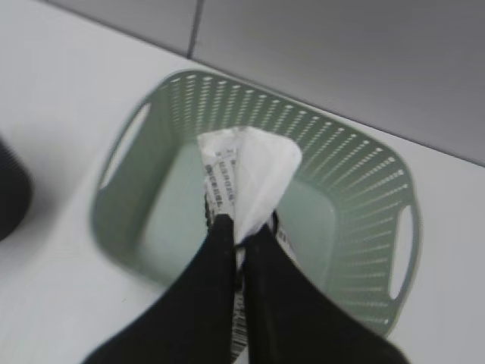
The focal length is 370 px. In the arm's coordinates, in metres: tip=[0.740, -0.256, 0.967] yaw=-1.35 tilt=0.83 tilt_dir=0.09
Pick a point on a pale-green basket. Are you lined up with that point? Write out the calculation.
Pale-green basket: pixel (356, 145)
Going straight down, the gripper lands at: (203, 290)
Offset right in the image ≈ 0.107 m
Offset up in the image ≈ 0.099 m
Image right, in the arm's axes = (cos(yaw), sin(yaw)) = (cos(-1.35), sin(-1.35)) = (0.219, -0.976)
Image up, in the arm's axes = (-sin(yaw), cos(yaw)) = (0.976, 0.219)
Move = offset right · image right + offset up · image up = 0.107 · (0.219, -0.976) + 0.099 · (0.976, 0.219) = (0.120, -0.083) m
Goal = tip + move = (0.740, -0.256) + (0.120, -0.083) = (0.860, -0.339) m
Distance to move = √(0.120² + (-0.083)²) = 0.146 m
Lined up (within 0.02 m)? 0.146 ≥ 0.02, so no
